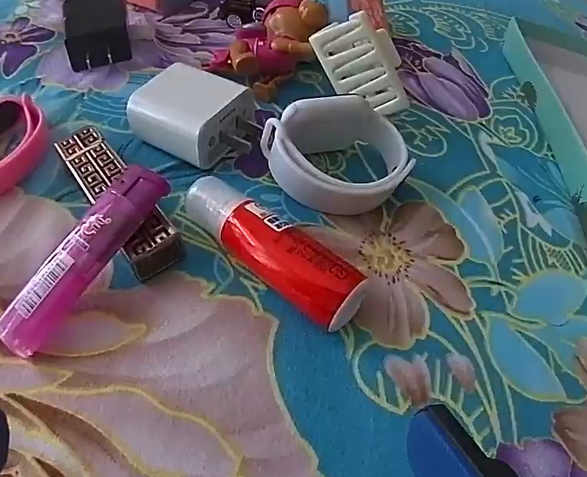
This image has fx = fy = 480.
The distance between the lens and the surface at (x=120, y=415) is 14 centimeters.
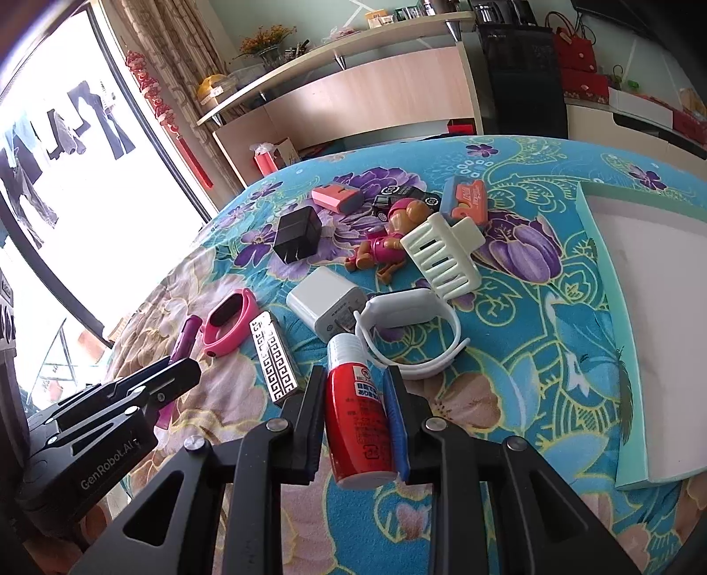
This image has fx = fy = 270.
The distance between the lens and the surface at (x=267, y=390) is 17 centimeters.
